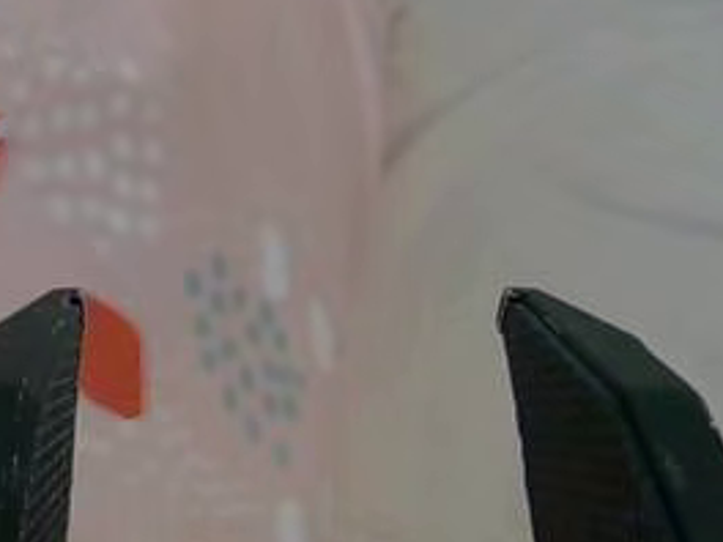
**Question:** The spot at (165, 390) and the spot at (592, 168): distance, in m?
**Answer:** 0.271 m

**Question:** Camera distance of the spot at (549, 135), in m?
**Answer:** 0.508 m

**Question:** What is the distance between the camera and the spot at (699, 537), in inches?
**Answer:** 3.2 in

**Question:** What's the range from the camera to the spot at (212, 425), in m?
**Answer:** 0.282 m

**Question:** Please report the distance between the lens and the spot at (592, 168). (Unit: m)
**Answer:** 0.490 m

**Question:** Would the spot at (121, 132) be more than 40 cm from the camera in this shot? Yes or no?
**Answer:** No

